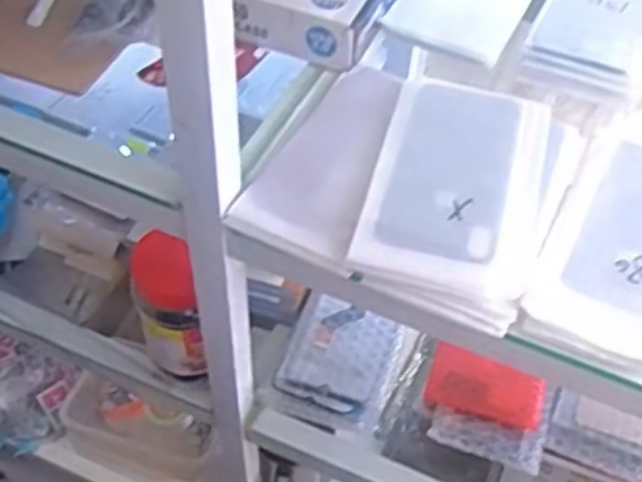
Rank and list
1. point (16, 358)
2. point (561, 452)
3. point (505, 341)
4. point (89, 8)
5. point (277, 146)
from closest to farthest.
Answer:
point (505, 341) < point (277, 146) < point (89, 8) < point (561, 452) < point (16, 358)

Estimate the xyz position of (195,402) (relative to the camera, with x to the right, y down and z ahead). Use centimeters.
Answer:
(-10.7, 13.8, 65.4)

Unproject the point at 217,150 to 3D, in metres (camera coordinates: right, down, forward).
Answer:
(-0.054, -0.046, 0.419)

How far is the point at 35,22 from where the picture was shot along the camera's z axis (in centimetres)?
54.5

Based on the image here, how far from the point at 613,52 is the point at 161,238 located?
34.3 centimetres

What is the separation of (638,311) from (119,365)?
441mm

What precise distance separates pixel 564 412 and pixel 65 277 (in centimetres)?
54.3

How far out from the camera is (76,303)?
0.875 metres

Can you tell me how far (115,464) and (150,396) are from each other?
0.637 ft

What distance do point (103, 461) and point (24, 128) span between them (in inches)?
18.41

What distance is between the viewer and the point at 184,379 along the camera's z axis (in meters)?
0.639

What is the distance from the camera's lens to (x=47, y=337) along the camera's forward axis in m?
0.684

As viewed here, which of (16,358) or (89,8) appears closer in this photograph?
(89,8)

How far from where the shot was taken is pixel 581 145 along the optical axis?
48.9cm

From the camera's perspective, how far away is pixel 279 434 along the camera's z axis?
653 millimetres

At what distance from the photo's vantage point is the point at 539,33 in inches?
21.33

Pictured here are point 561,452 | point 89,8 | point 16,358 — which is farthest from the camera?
point 16,358

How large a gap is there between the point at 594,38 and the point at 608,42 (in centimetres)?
1.0

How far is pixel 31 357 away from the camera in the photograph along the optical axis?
33.00 inches

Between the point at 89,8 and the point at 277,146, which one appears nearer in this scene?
the point at 277,146

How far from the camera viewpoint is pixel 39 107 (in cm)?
51.2

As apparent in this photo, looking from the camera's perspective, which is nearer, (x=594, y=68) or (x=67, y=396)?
(x=594, y=68)

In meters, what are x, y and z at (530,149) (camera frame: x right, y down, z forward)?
(0.127, -0.054, 0.476)
